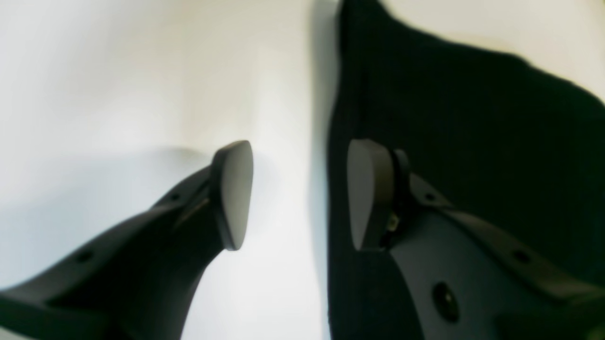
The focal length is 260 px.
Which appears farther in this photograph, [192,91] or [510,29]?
[510,29]

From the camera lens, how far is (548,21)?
234 millimetres

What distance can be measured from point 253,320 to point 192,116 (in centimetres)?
11.2

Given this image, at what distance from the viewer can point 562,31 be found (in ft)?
0.784

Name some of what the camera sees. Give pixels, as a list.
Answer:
- black cloth (472, 142)

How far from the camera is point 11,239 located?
0.353ft

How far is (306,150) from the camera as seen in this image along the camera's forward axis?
153mm

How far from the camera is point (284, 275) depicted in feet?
0.458

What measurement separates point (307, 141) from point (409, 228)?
8.7 cm

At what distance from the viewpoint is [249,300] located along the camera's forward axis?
0.436 ft

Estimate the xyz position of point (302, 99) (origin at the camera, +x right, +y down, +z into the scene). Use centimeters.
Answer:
(-0.3, -4.5, 15.7)

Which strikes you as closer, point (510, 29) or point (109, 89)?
point (109, 89)

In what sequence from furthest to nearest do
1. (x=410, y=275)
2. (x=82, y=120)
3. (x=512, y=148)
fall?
(x=512, y=148), (x=82, y=120), (x=410, y=275)

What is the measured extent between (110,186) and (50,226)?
0.028 metres

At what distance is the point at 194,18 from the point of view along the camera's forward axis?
143 millimetres

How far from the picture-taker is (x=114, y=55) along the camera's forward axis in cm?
13.0

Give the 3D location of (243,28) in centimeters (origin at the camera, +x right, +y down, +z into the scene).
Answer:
(-3.8, -8.6, 15.2)

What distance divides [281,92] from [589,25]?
0.335 metres
